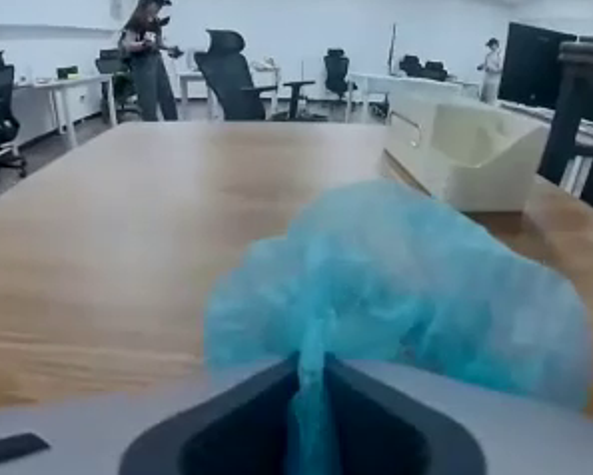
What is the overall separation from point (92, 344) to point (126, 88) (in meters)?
4.918

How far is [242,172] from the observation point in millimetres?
369

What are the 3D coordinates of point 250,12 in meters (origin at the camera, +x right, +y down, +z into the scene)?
(-0.836, -3.755, 4.230)

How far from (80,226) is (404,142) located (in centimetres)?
39.3

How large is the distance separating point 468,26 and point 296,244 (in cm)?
612.2

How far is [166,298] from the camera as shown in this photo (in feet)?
0.613

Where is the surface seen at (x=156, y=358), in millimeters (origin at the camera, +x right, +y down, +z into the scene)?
(-73, 65, 150)

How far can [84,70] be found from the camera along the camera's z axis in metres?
3.669

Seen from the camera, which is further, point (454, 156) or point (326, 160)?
point (326, 160)

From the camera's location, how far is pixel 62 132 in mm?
3453

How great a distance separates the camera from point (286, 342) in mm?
119

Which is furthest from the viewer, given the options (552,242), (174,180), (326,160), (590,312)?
(326,160)

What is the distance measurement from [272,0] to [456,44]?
332.2 cm

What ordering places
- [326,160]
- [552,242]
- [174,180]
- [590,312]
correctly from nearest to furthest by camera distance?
[590,312]
[552,242]
[174,180]
[326,160]

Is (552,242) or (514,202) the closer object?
(552,242)

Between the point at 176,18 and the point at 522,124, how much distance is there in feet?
19.449

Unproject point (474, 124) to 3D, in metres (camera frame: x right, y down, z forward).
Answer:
(0.196, -0.121, 0.284)

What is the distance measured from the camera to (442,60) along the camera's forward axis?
438.5 cm

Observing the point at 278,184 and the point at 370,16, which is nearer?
the point at 278,184

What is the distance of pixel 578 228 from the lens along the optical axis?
26.5 cm

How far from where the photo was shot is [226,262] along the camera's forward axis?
0.719 feet

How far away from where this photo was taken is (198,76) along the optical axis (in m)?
2.386

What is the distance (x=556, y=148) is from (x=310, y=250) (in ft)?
2.330
